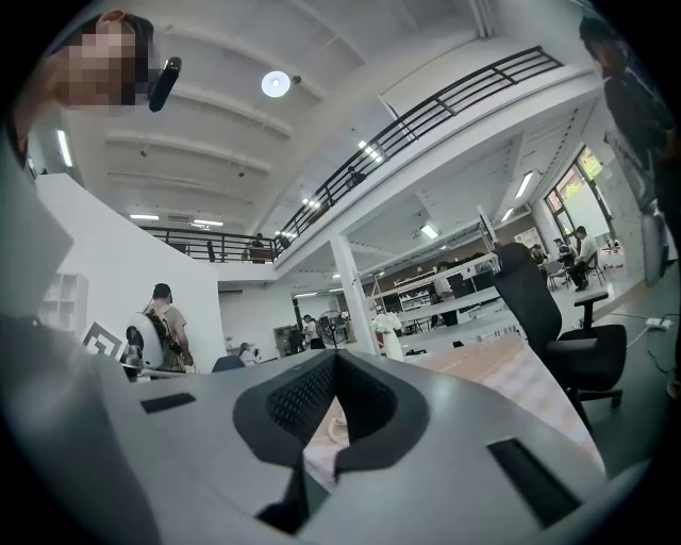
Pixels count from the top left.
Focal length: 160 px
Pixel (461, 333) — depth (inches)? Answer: 65.8 inches
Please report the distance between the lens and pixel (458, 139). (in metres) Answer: 1.366 metres
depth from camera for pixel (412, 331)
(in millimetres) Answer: 3022 millimetres
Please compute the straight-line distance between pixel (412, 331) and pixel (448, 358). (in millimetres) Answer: 2798 millimetres
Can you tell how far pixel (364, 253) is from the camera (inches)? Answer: 178.0 inches
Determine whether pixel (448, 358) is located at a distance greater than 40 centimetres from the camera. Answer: Yep
